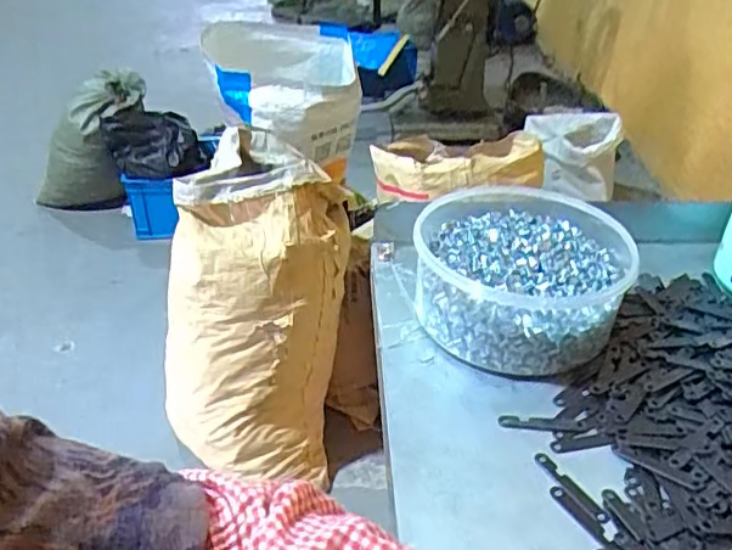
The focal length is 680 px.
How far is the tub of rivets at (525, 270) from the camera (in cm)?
49.9
